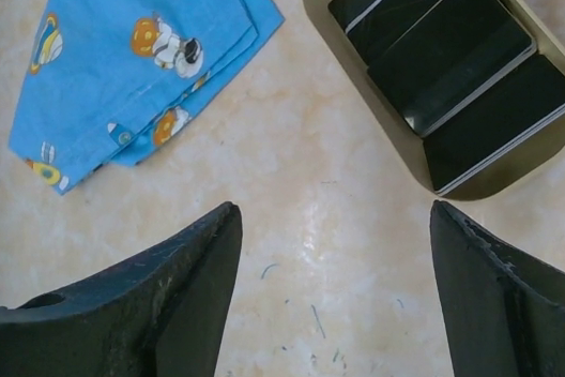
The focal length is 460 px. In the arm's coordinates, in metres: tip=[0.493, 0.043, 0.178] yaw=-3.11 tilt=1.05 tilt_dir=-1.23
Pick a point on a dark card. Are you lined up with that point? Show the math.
Dark card: pixel (466, 45)
Going straight down, the gripper lands at: (457, 201)
Gap right in the image ≈ 0.014 m
Gap up in the image ≈ 0.091 m
Image right, in the arm's axes = (cos(yaw), sin(yaw)) = (cos(-3.11), sin(-3.11)) = (-1.000, -0.032)
Image up, in the arm's axes = (-sin(yaw), cos(yaw)) = (0.032, -1.000)
Move = gap right × image right + gap up × image up = 0.014 × (-1.000, -0.032) + 0.091 × (0.032, -1.000) = (-0.011, -0.091) m
New position = tip + move = (0.493, 0.043) + (-0.011, -0.091) = (0.482, -0.048) m
Distance to move = √((-0.011)² + (-0.091)²) = 0.092 m
Lined up (within 0.02 m)? 0.092 ≥ 0.02, so no
